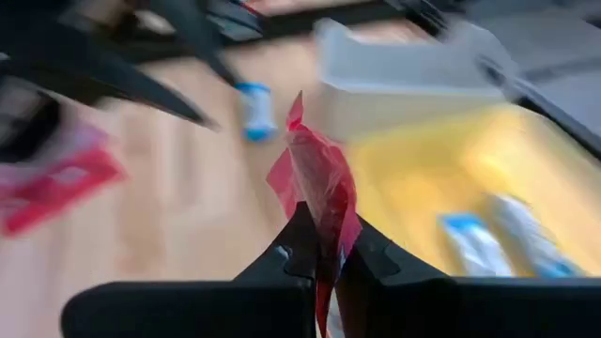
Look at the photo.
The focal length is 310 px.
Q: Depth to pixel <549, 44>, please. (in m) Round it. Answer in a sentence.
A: In this image, the depth of pixel <549, 44> is roughly 2.03 m.
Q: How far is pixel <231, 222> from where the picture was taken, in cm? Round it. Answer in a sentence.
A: Looking through the camera, pixel <231, 222> is about 29 cm away.
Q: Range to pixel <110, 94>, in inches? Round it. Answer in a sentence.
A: Pixel <110, 94> has a depth from the camera of 6 in.
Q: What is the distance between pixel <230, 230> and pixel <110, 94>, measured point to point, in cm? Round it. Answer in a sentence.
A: The estimated distance from pixel <110, 94> to pixel <230, 230> is 16 cm.
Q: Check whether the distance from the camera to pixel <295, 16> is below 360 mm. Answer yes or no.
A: no
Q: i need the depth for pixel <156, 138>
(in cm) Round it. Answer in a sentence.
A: In camera coordinates, pixel <156, 138> has a depth of 37 cm.
